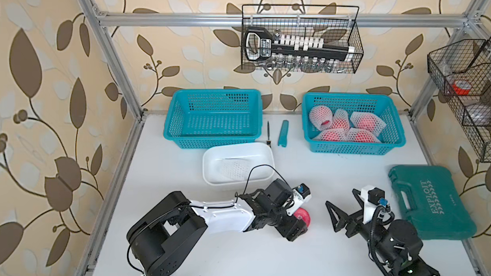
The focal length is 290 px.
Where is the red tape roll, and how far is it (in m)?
(462, 87), 0.820 m
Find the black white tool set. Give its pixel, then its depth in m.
(260, 43), 0.847 m
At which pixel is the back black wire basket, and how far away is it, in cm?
(280, 38), 82.6 cm
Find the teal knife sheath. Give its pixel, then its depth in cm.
(283, 136), 115.6 cm
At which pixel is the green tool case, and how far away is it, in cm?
(432, 202), 90.4 cm
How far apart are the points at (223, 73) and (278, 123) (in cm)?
29.8
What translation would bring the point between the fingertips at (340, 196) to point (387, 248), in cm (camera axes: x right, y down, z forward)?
6.1, 8.7, -15.7
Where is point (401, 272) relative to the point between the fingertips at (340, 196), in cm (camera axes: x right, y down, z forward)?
8.9, 13.7, -16.4
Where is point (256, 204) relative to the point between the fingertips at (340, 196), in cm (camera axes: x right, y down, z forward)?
-23.0, 0.0, -11.1
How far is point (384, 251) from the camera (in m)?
0.675
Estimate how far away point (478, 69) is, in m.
0.866
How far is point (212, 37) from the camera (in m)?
1.000
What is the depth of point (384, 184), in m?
1.026
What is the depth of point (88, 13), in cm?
90.6
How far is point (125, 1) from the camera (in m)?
0.912
